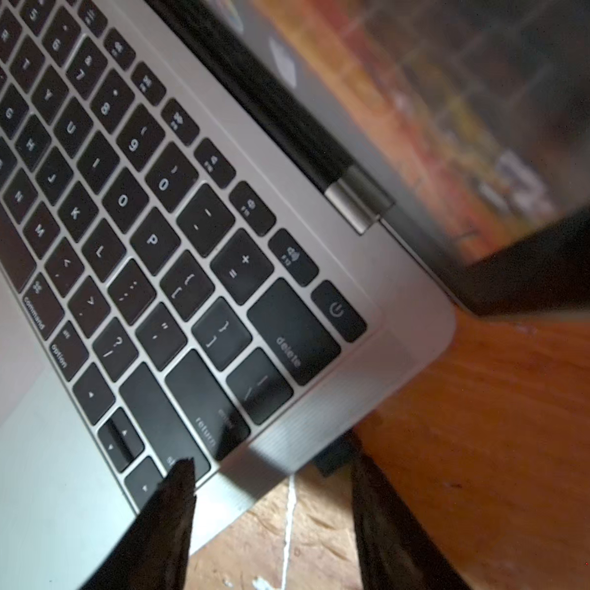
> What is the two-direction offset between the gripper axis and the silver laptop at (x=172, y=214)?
36 mm left, 58 mm up
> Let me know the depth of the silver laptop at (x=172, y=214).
113 mm
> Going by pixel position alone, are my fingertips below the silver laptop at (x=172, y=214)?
yes
